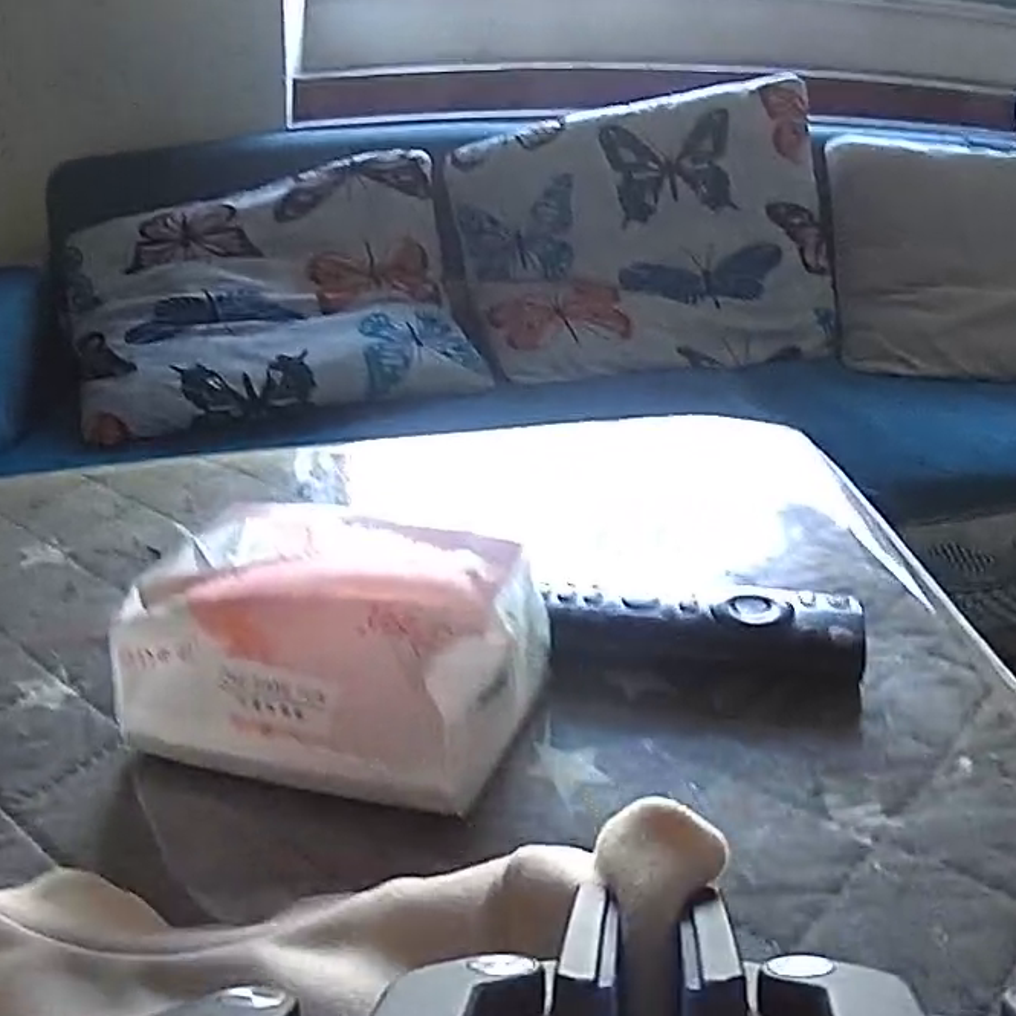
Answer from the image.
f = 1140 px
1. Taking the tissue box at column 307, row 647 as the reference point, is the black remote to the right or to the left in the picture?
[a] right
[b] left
a
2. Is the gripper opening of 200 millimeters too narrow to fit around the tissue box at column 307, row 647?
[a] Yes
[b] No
b
